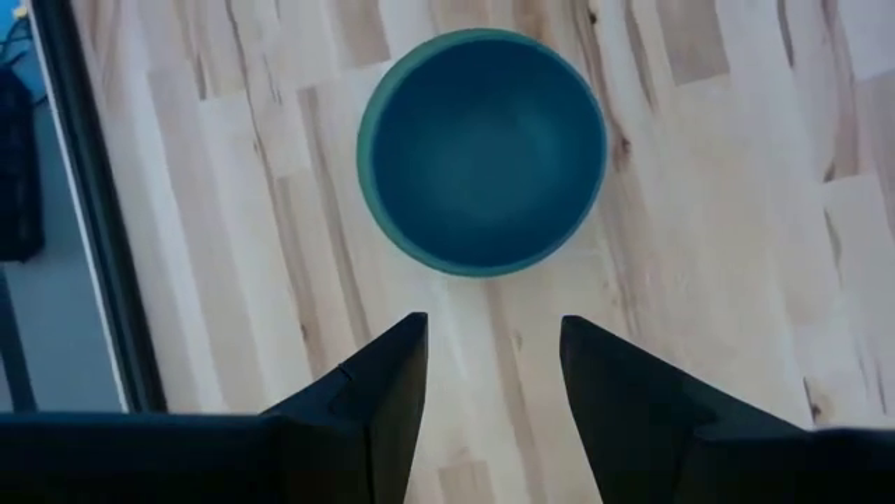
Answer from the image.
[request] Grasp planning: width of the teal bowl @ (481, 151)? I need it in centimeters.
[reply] I'd estimate 16.2 cm.
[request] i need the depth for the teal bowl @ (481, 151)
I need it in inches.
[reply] It's 13.3 in away.
